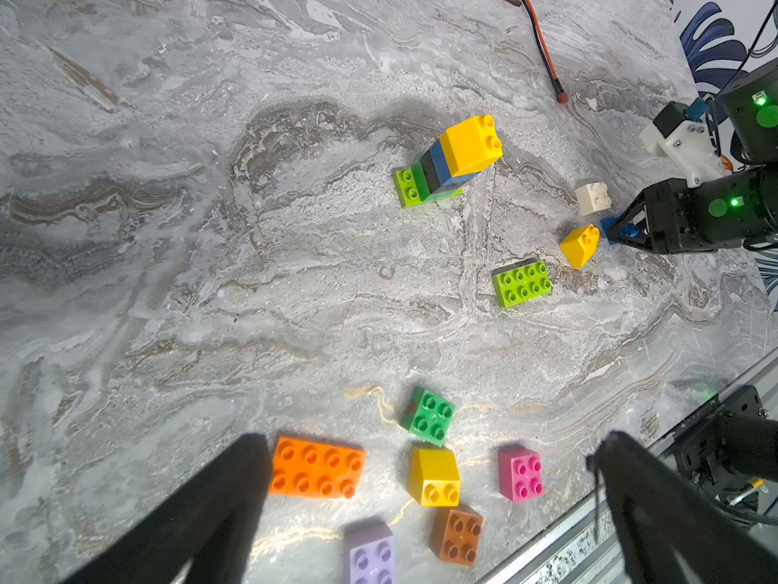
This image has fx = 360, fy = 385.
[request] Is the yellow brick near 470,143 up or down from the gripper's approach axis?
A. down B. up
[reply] B
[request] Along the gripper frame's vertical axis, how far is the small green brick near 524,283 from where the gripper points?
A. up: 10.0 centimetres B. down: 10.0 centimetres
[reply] B
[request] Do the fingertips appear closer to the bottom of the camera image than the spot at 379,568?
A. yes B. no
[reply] B
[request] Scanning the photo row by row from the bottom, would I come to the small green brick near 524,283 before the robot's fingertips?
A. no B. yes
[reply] A
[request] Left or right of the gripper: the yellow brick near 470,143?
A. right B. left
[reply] A
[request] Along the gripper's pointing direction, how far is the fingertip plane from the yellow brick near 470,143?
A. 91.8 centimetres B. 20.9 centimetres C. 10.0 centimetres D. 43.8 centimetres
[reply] B
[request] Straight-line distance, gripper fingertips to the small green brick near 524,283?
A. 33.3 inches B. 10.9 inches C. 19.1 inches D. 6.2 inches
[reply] B
